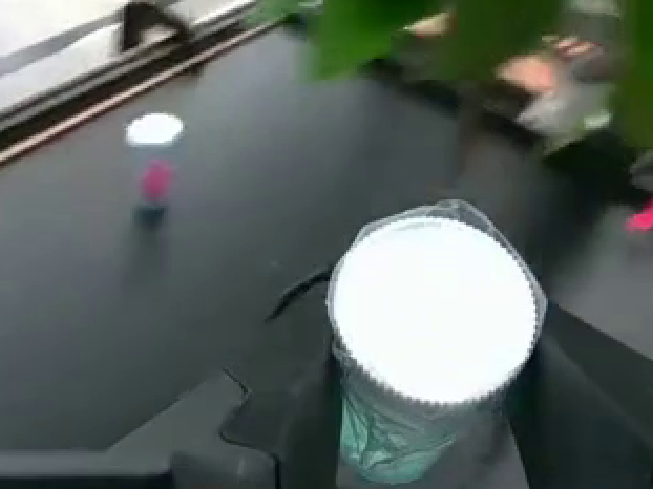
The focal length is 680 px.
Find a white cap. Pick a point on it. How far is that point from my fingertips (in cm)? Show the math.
Where the fingertips would meet: at (426, 314), depth ≈ 11.0 cm
White cap: at (433, 307), depth ≈ 8.2 cm
Ahead = object depth - fingertip depth = 8.2 - 11.0 = -2.8 cm
Right of the fingertips ≈ -0.2 cm
Down from the fingertips ≈ -0.6 cm
Straight-line distance = √(ahead² + right² + down²) = √((-2.8)² + (-0.2)² + (-0.6)²) = 2.9 cm
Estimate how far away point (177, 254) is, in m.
0.46
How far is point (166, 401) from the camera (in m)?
0.38
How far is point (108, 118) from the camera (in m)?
0.56
